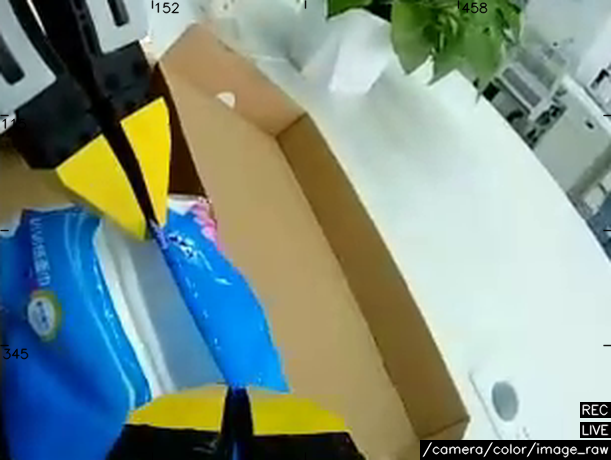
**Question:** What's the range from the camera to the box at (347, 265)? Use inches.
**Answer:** 13.1

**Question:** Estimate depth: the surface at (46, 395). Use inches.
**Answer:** 4.4

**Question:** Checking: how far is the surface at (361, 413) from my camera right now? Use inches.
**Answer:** 9.9

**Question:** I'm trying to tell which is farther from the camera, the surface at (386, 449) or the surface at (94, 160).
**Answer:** surface at (386, 449)

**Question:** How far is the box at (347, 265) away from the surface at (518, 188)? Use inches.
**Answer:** 18.9

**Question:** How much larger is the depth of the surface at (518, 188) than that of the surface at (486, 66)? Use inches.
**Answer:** 8.6

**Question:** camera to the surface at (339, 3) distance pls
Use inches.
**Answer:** 14.4

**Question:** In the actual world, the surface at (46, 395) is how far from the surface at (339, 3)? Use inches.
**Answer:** 15.5

